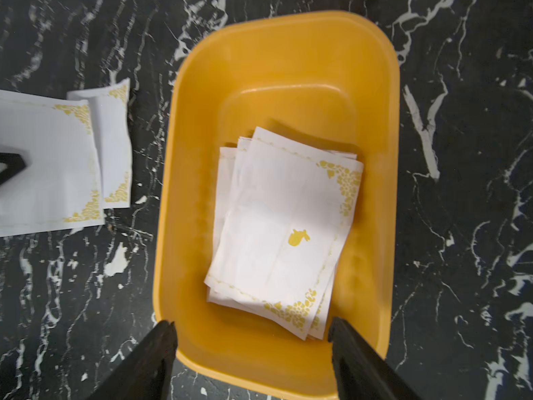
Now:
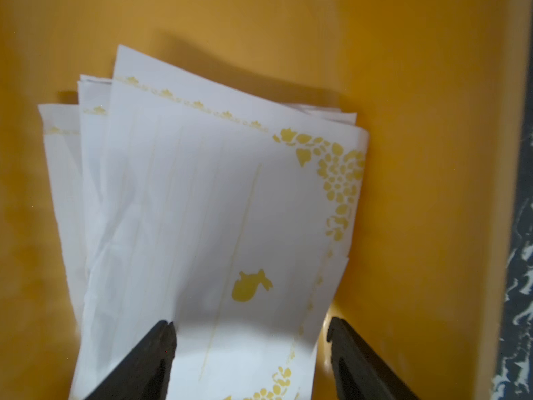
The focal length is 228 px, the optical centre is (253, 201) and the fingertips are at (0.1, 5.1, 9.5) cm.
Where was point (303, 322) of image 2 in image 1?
[325, 262]
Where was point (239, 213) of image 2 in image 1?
[298, 195]
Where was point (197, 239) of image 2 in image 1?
[277, 205]
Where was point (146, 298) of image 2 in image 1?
[248, 235]
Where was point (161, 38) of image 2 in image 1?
[271, 122]
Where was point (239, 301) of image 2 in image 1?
[291, 245]
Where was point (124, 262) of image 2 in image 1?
[242, 214]
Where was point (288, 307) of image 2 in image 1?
[317, 253]
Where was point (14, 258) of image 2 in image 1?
[194, 207]
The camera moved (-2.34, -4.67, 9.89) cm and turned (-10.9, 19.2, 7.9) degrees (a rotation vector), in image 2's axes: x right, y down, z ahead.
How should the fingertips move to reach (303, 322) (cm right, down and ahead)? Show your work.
Same point in image 1: (325, 262)
Lens distortion: small
With the camera's turn undone = (325, 262) rotated by (10.9, -19.2, -7.9) degrees = (250, 211)
Disparity in y = 211 - 322 = -111 px
Pixels from centre = 211 - 201 = 10 px
Depth = (focal length * move down - pixels from centre * move ahead) / disparity = (228 * (-4.67) - 10 * 9.89) / (-111) = (-1064.76 - 98.9) / (-111) = -1163.66 / (-111) = 10.5 cm
Right of the camera ≈ 2.3 cm
Down from the camera ≈ 5.2 cm
Offset = (right, down, depth) - fingertips = (2.3, 5.2, 10.5) - (0.1, 5.1, 9.5) = (2.2, 0.1, 1.0) cm
Between the fingers? maybe
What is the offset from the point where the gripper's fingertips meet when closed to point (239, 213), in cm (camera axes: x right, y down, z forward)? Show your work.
Same point in image 1: (298, 195)
Lens distortion: small
With the camera's turn undone = (298, 195) rotated by (10.9, -19.2, -7.9) degrees = (217, 150)
Disparity in y = 150 - 213 = -63 px
Pixels from centre = 150 - 201 = -51 px
Depth = (focal length * move down - pixels from centre * move ahead) / disparity = (228 * (-4.67) - (-51) * 9.89) / (-63) = (-1064.76 - (-504.39)) / (-63) = -560.37 / (-63) = 8.9 cm
Right of the camera = (x - centre x) * depth / focal length = (239 - 253) * 8.9 / 228 = -0.5 cm
Down from the camera = (y - centre y) * depth / focal length = (213 - 201) * 8.9 / 228 = 0.5 cm
Offset = (right, down, depth) - fingertips = (-0.5, 0.5, 8.9) - (0.1, 5.1, 9.5) = (-0.6, -4.6, -0.6) cm
Between the fingers? no
